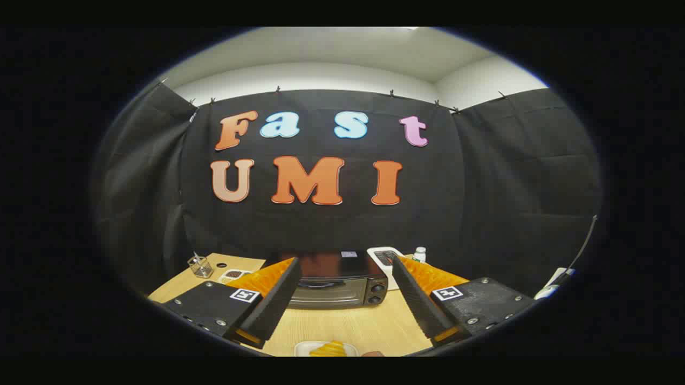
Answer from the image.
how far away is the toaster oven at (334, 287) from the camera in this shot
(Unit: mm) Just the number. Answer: 386
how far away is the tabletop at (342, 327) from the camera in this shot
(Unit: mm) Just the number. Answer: 348
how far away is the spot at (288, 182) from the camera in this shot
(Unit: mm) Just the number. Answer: 882
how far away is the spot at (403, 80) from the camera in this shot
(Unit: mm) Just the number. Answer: 1302
